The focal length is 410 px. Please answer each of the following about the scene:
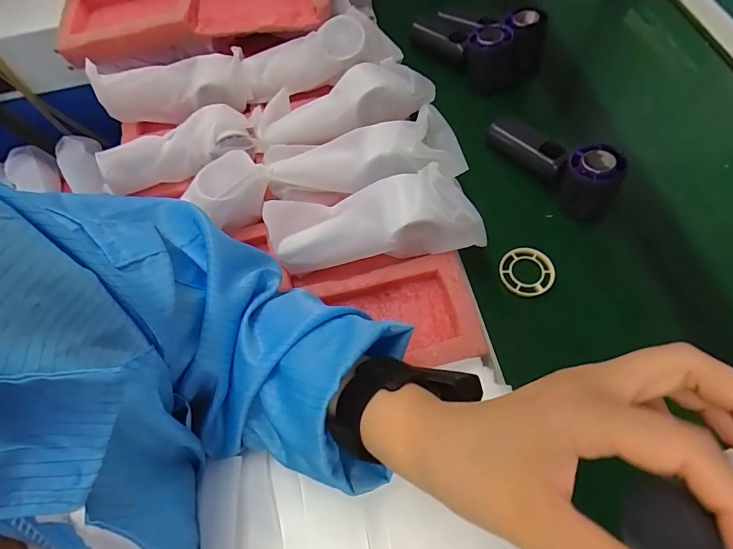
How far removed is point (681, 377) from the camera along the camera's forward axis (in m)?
0.168

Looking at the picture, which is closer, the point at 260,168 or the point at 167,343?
the point at 167,343

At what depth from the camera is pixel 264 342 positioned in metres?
0.280

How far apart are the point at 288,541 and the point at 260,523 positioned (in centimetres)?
2.3

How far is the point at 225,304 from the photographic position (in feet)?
0.918

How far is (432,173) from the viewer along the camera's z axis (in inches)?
14.69

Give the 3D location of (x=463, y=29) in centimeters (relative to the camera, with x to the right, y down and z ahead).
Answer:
(11.5, -29.0, 48.6)

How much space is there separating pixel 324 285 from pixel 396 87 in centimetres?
21.4

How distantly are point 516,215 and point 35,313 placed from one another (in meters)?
0.427

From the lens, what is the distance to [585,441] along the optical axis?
15.8 centimetres

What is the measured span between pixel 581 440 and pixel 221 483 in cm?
25.7

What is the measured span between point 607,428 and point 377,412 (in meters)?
0.116

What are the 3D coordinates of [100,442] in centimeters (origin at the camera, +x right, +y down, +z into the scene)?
(-11.1, 7.0, 17.2)

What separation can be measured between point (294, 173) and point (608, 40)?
0.605 m

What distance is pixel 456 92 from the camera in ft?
1.635

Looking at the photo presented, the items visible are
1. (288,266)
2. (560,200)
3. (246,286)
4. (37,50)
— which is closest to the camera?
(246,286)

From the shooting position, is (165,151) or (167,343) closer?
(167,343)

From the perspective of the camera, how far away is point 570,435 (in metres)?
0.159

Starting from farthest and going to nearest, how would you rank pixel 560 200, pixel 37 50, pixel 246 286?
pixel 37 50, pixel 560 200, pixel 246 286

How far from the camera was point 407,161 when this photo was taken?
370mm

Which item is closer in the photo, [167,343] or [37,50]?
[167,343]

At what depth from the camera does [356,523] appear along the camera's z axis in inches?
11.81

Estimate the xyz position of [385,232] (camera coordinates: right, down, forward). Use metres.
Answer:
(0.017, -0.037, 0.364)
